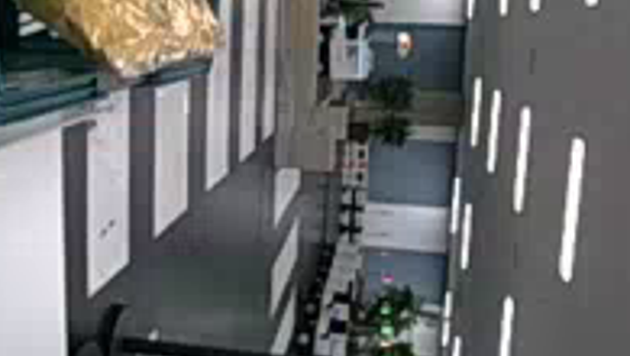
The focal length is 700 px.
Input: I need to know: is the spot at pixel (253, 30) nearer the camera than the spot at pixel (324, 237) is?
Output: yes
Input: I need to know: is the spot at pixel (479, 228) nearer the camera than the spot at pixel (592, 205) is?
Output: no
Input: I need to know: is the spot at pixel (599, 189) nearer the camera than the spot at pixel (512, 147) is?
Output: yes
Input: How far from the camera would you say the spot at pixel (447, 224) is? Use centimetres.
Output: Somewhere near 1390 cm.
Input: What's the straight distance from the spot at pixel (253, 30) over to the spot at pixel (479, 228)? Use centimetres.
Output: Somewhere around 703 cm.
